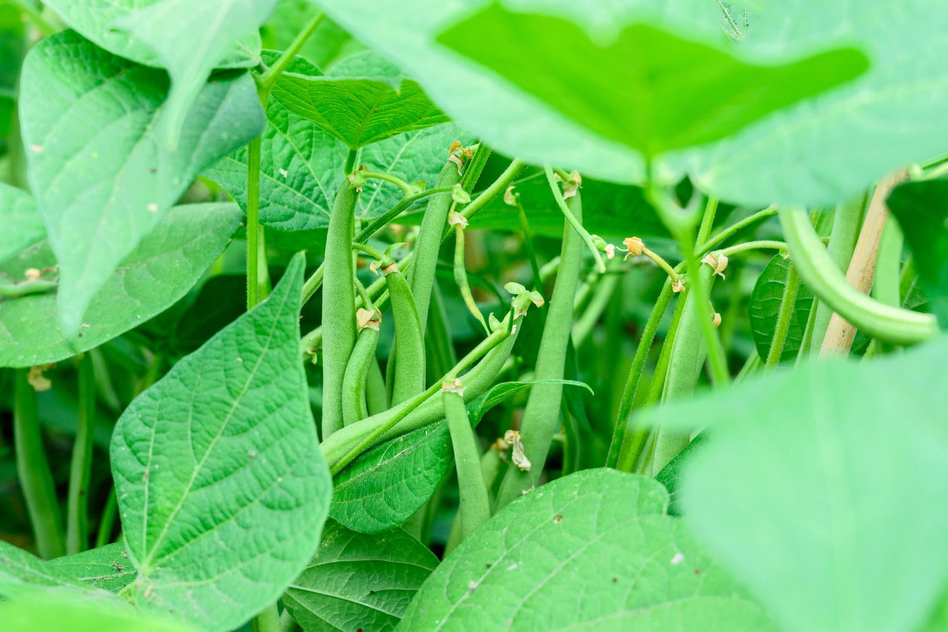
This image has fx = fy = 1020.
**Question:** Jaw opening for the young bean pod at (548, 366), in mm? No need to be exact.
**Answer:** 9 millimetres

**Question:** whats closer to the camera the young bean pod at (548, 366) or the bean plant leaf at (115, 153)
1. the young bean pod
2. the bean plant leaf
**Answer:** 2. the bean plant leaf

